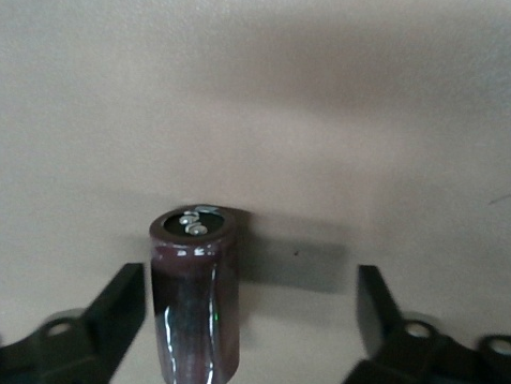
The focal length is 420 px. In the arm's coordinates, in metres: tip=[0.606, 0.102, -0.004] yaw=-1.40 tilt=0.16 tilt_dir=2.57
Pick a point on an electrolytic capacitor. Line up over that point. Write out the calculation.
Electrolytic capacitor: at (196, 304)
Where the gripper would land: (250, 292)
Gap right in the image ≈ -0.013 m
Gap up in the image ≈ 0.011 m (as if seen from straight overhead; perspective puts the point's pixel below the landing spot)
Image right, in the arm's axes = (cos(yaw), sin(yaw)) = (cos(-1.40), sin(-1.40)) = (0.170, -0.985)
Image up, in the arm's axes = (-sin(yaw), cos(yaw)) = (0.985, 0.170)
Move = gap right × image right + gap up × image up = -0.013 × (0.170, -0.985) + 0.011 × (0.985, 0.170) = (0.009, 0.015) m
Target = tip + move = (0.606, 0.102) + (0.009, 0.015) = (0.615, 0.117) m
Distance to move = √(0.009² + 0.015²) = 0.017 m
Lined up before the move (within 0.02 m)? 0.017 < 0.02, so yes
